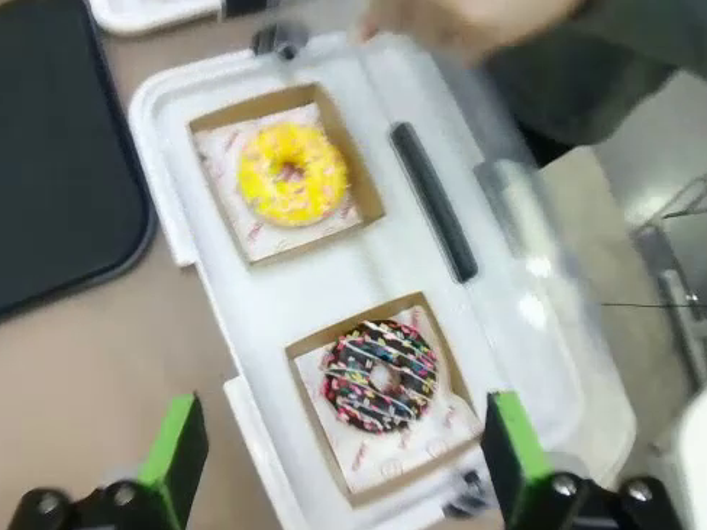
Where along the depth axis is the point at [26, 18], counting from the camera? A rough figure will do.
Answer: around 44 centimetres
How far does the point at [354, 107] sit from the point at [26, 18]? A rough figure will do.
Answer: around 37 centimetres
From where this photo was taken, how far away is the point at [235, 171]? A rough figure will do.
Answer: around 45 centimetres
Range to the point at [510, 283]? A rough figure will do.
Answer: around 50 centimetres
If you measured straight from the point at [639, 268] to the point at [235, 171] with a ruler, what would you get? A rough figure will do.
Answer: around 161 centimetres
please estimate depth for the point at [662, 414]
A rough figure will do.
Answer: around 151 centimetres
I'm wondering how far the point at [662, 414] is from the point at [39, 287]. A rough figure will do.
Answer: around 180 centimetres
